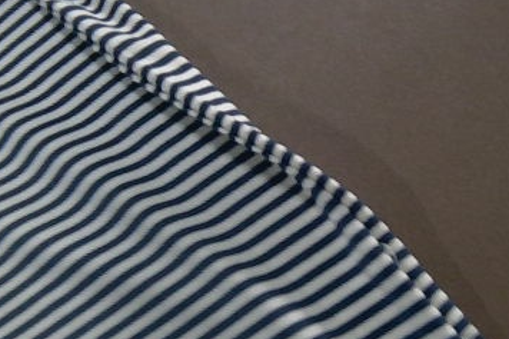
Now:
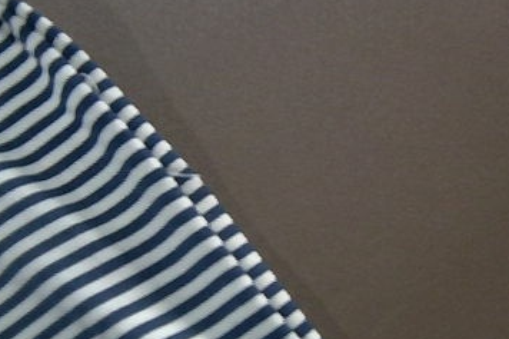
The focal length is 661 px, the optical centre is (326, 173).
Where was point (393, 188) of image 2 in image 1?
out of view
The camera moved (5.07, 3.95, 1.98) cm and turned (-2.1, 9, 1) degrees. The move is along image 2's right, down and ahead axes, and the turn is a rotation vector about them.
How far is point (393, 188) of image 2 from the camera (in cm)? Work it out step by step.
Same point in image 1: out of view, so can't triangulate
Depth ≈ 17.4 cm
